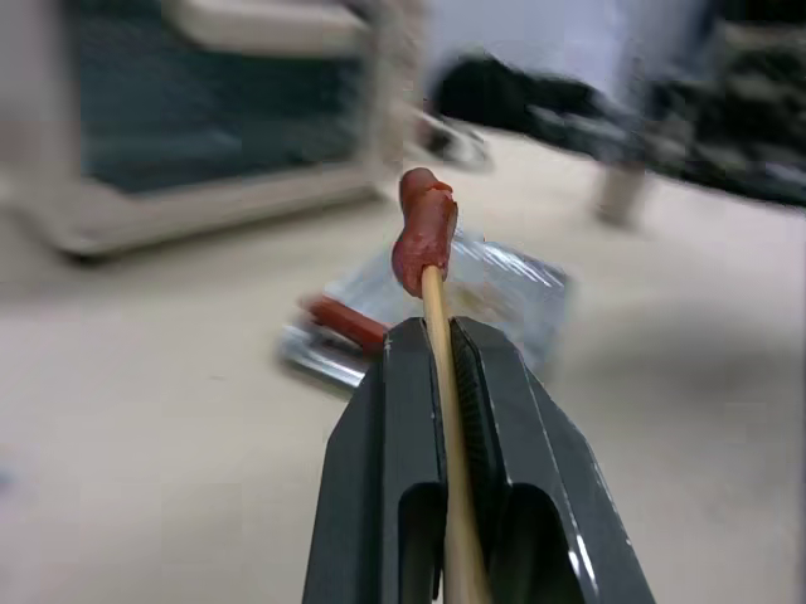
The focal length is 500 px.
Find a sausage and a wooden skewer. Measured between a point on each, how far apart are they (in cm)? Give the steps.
Sausage: at (430, 208), depth ≈ 14.3 cm
Wooden skewer: at (466, 575), depth ≈ 6.3 cm
Gap across the image ≈ 6.3 cm
Depth gap = 14.3 − 6.3 = 8.0 cm
Total distance = √(gap across the image² + depth gap²) = √(6.3² + 8.0²) = 10.2 cm
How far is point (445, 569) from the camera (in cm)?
6.4
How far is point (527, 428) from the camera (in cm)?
6.6
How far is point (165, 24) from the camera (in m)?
0.300
